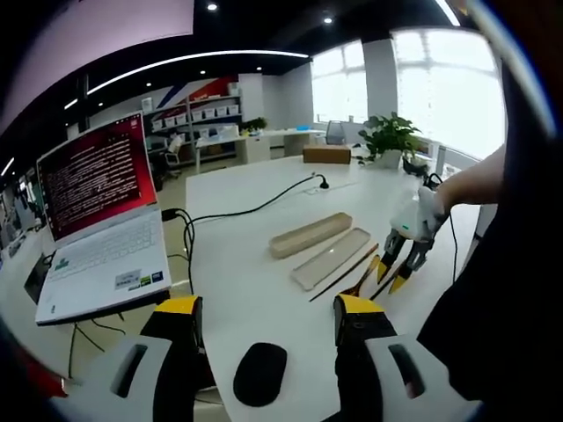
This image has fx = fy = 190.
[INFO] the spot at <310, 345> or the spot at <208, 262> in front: the spot at <310, 345>
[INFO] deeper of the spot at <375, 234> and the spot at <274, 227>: the spot at <274, 227>
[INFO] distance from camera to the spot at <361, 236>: 422 mm
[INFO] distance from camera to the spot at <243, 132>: 3148 mm
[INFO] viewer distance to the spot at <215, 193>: 753 mm
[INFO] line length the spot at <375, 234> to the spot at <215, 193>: 618 mm
